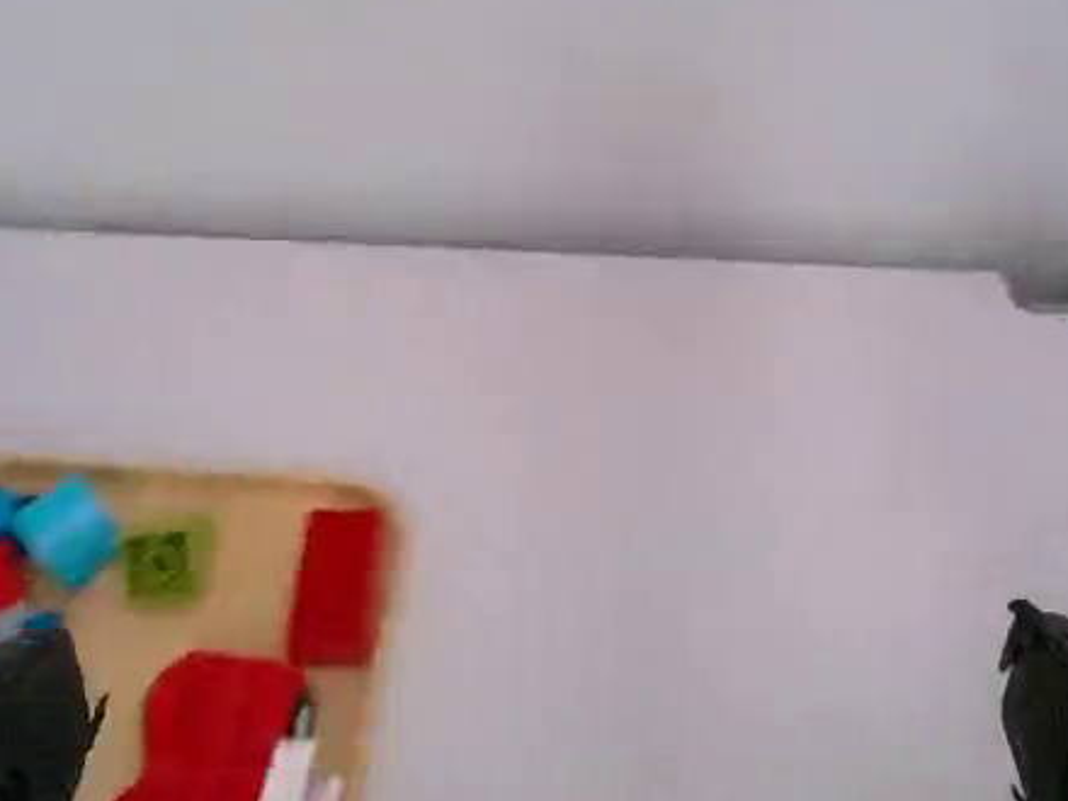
Query: Find the distance between the tan tray at (205, 484) and the camera. [mm] Leave out the unit.
Result: 455
Query: Can you estimate how wide the red brick at (336, 586) actually is (mm)? Leave out the unit.
Result: 38
Query: distance from camera to the red brick at (336, 586) (mm)? Leave out the unit.
Result: 398
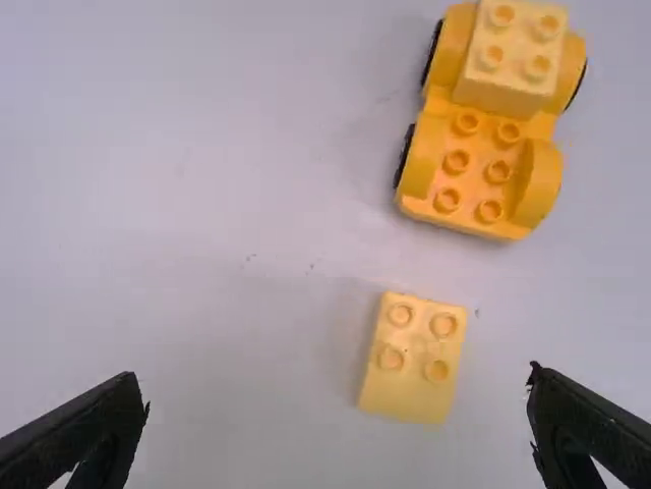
Query: Find the distance between the yellow brick at (415, 357) and the camera. [mm] Leave out the unit.
Result: 144
Query: Can you estimate how wide the yellow brick at (415, 357) actually is (mm)? Leave out the unit.
Result: 32
